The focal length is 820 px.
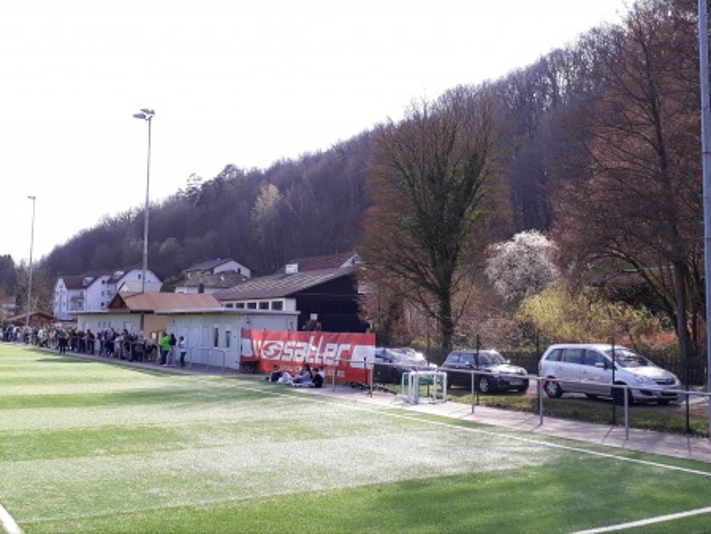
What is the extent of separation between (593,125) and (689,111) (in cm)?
505

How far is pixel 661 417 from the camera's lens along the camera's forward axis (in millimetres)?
19667

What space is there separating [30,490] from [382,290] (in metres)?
33.5

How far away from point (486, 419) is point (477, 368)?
6868 millimetres

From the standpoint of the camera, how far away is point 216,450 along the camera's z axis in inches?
576

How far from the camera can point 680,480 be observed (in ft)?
39.9

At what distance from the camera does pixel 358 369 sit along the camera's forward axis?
93.1 feet

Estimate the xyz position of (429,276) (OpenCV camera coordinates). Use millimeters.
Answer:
(3756, 479, 41325)

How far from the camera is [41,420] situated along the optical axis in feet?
61.8

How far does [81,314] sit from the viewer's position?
218ft

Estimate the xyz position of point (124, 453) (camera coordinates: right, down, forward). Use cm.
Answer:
(-392, 317, 1421)

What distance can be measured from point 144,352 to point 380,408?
90.1ft

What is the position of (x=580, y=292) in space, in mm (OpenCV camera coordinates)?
(9571, 1079, 34557)

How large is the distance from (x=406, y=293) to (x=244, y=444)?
26967mm

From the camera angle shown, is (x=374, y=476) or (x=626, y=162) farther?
(x=626, y=162)

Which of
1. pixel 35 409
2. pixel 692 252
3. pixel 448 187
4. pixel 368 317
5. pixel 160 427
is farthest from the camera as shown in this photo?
pixel 368 317

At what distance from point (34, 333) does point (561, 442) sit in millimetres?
69783

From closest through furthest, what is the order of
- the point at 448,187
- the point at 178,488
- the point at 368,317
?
the point at 178,488 → the point at 448,187 → the point at 368,317

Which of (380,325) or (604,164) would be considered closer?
(604,164)

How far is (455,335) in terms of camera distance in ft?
132

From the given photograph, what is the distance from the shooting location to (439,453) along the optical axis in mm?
14557

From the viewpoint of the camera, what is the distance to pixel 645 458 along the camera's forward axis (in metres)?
14.3

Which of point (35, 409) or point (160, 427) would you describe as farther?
point (35, 409)
